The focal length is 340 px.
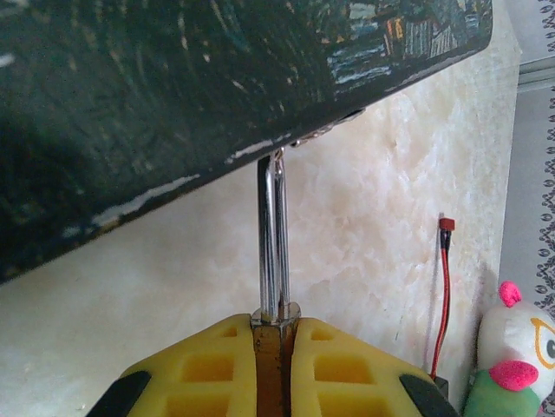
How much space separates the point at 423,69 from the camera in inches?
3.49

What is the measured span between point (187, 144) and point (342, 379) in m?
0.058

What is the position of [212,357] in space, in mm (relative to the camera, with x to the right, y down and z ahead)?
(-13, 31, 72)

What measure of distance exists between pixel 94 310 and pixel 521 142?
2.403 feet

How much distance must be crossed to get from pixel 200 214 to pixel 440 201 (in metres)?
0.277

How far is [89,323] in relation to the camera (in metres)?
0.115

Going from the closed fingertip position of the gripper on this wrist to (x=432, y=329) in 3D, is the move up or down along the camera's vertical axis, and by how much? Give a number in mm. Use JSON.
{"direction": "down", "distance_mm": 81}

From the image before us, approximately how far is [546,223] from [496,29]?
31.6 cm

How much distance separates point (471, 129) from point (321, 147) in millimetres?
296

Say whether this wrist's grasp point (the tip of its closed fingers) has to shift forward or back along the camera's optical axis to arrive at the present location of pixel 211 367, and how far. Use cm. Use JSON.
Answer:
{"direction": "back", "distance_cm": 2.1}

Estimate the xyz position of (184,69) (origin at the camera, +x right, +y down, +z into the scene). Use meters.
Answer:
(-0.012, -0.020, 0.048)

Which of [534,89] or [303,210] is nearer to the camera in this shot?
[303,210]

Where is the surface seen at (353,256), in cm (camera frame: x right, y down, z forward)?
(5.5, 3.0, 22.8)

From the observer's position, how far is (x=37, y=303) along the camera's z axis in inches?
4.12

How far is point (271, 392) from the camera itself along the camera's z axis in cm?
7.9

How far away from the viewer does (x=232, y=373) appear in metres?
0.067

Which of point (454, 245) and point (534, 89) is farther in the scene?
point (534, 89)

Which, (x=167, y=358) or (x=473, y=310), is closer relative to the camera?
(x=167, y=358)

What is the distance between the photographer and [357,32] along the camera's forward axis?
0.069 meters

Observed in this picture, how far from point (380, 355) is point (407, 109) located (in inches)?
10.04

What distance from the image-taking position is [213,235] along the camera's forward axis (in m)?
0.150

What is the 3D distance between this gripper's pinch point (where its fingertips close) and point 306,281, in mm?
103

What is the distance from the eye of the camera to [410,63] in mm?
84

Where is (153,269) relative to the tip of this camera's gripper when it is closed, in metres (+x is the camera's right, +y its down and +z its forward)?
(-0.046, -0.012, 0.037)

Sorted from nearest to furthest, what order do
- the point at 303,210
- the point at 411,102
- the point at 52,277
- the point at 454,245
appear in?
the point at 52,277 → the point at 303,210 → the point at 411,102 → the point at 454,245

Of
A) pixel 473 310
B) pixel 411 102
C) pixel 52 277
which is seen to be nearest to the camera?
pixel 52 277

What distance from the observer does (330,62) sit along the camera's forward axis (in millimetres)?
65
